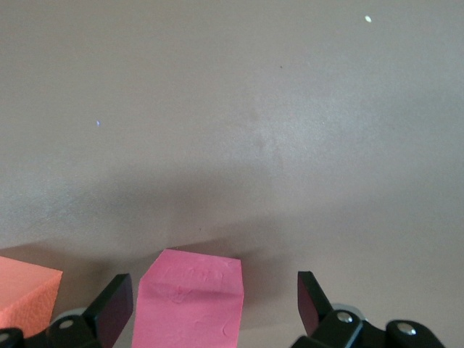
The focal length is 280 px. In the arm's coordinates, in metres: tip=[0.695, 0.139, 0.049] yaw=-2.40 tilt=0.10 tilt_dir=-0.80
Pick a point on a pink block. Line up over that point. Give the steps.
Pink block: pixel (191, 293)
Where the gripper would land: (217, 265)
Error right in the image: about -0.014 m
Error up in the image: about -0.006 m
Image right, in the arm's axes = (cos(yaw), sin(yaw)) = (cos(-2.40), sin(-2.40)) = (-0.737, -0.675)
Image up, in the arm's axes = (-sin(yaw), cos(yaw)) = (0.675, -0.737)
Move = error right * image right + error up * image up = -0.014 * (-0.737, -0.675) + (-0.006) * (0.675, -0.737) = (0.006, 0.014) m
Goal = tip + move = (0.695, 0.139) + (0.006, 0.014) = (0.701, 0.153) m
Length of the move = sqrt(0.006^2 + 0.014^2) = 0.015 m
Lined up already (within 0.02 m)? 0.015 < 0.02, so yes
